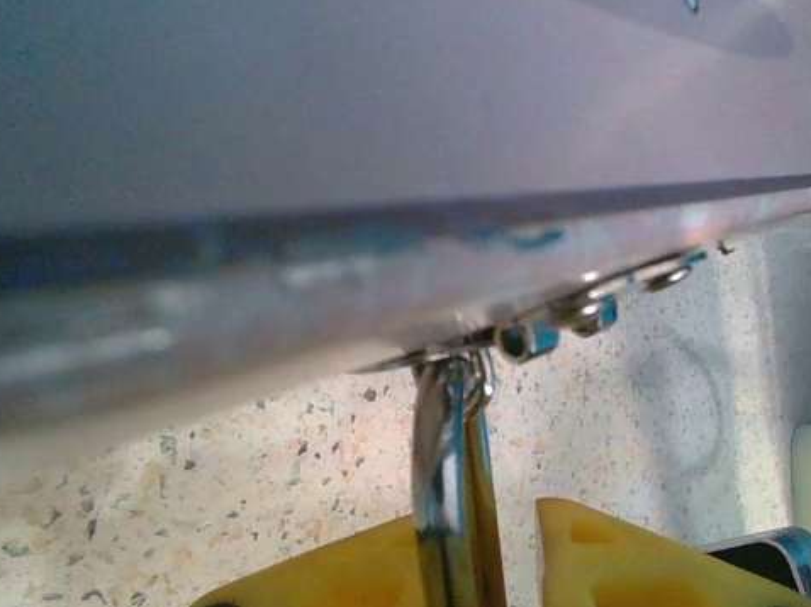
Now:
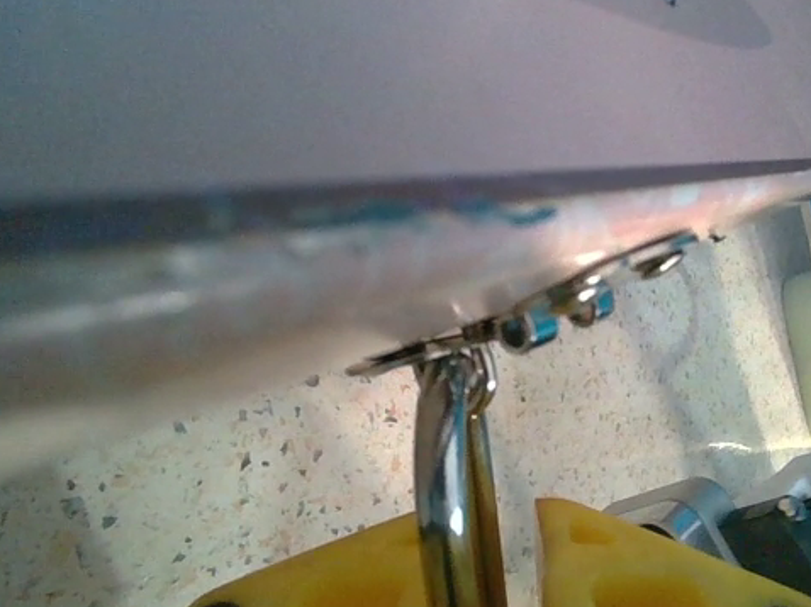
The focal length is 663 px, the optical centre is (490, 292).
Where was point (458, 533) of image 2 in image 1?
moved
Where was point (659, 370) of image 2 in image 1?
[663, 477]
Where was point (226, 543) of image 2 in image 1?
[271, 517]
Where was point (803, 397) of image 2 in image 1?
hidden
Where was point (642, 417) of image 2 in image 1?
[640, 517]
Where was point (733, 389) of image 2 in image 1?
[730, 516]
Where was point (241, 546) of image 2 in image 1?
[282, 524]
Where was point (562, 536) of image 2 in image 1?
on the gripper
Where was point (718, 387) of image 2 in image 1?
[716, 510]
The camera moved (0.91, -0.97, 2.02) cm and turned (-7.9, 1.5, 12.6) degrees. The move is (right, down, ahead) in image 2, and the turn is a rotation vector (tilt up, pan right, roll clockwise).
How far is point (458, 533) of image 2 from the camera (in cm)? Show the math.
In image 1: it moved, so can't triangulate
Depth by eye ≈ 5.7 cm
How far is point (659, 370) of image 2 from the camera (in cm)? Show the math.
In image 1: (663, 477)
Lens distortion: small
With the camera's turn undone = (663, 477) rotated by (7.9, -1.5, -12.6) degrees = (666, 343)
Shift in y = 343 - 370 = -27 px
Pixels from centre = 343 - 292 = 51 px
Depth = (focal length × move down - pixels from centre × move ahead) / shift = (663 × (-0.97) - 51 × 2.02) / (-27) = (-643.11 - 103.02) / (-27) = -746.13 / (-27) = 27.6 cm
